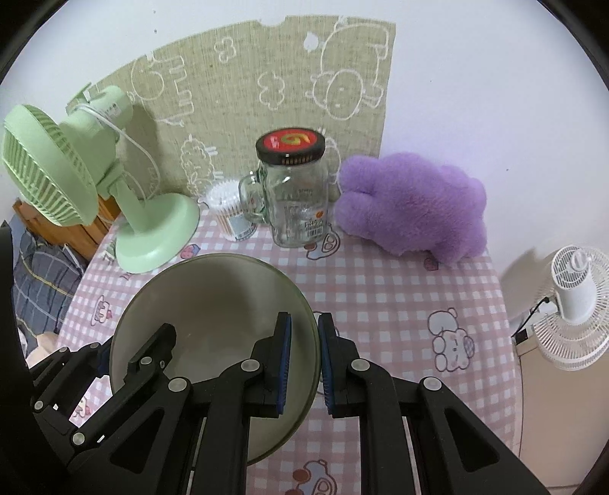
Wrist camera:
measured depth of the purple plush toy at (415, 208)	251 mm
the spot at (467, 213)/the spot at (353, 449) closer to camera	The spot at (353, 449)
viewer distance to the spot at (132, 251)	303 mm
